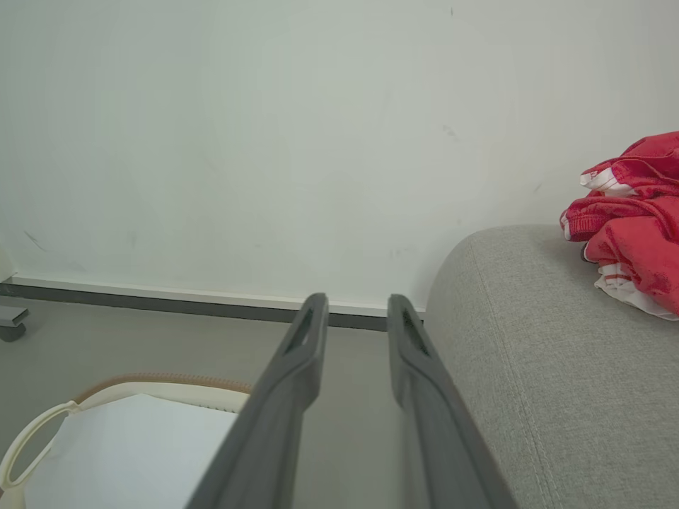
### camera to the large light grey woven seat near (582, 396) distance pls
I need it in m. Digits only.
0.222

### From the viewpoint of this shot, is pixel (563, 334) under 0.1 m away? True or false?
false

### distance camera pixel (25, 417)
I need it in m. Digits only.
0.598

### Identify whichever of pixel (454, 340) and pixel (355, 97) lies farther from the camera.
pixel (355, 97)

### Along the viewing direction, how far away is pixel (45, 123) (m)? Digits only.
0.669

